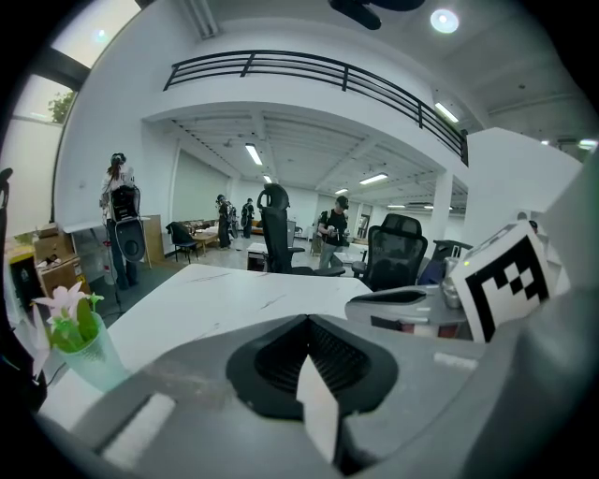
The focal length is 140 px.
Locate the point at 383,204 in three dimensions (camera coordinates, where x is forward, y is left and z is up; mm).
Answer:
(4463, -2819, 1321)

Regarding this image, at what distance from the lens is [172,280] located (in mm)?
351

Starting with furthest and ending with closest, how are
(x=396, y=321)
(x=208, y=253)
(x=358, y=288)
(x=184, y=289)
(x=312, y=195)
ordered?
(x=312, y=195), (x=208, y=253), (x=358, y=288), (x=184, y=289), (x=396, y=321)

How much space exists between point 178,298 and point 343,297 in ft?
1.677

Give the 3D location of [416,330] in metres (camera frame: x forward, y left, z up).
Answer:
(0.086, -0.094, -0.073)

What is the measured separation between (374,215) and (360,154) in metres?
2.726

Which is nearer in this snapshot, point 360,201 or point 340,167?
point 340,167

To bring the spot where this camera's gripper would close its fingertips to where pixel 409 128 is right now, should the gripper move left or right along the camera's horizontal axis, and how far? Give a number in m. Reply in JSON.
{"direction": "right", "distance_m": 1.557}

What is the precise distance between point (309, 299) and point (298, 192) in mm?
5023

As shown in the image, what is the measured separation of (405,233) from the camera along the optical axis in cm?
100.5

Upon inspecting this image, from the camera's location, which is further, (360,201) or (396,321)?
(360,201)

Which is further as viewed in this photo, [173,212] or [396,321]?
[173,212]

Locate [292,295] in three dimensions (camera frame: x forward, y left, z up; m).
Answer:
(0.437, 0.032, -0.171)

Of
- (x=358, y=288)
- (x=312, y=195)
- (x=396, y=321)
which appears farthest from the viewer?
(x=312, y=195)

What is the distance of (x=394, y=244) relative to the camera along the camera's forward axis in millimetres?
1044

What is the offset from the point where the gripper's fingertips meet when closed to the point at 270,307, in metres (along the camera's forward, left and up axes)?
(0.249, 0.094, -0.124)

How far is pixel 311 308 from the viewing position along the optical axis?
15.22 inches

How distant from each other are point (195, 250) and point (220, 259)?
2.070 ft

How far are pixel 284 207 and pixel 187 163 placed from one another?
12.239ft

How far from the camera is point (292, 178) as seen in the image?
15.613 ft

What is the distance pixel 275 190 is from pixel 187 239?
284.6cm

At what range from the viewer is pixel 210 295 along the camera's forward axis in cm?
34.4

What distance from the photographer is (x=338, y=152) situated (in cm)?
278.2

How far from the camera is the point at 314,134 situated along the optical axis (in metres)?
2.222

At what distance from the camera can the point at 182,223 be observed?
2.928m

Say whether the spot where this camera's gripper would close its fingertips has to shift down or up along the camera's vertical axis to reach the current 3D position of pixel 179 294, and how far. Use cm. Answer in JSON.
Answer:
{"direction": "down", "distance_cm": 9.2}

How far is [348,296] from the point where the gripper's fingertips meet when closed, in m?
0.428
